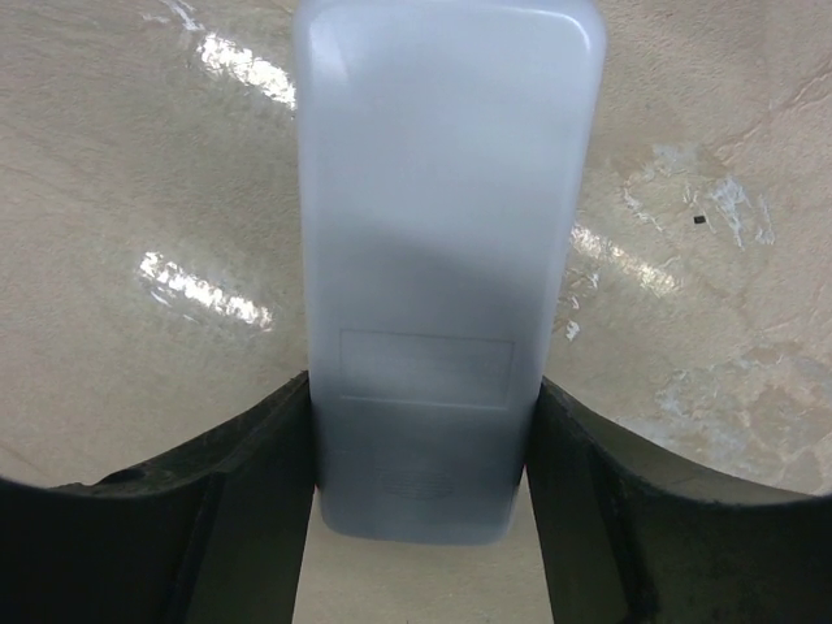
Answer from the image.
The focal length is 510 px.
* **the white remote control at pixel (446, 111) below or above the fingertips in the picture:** above
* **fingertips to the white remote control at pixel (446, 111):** 3.3 inches
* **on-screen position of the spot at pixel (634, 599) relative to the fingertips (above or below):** below
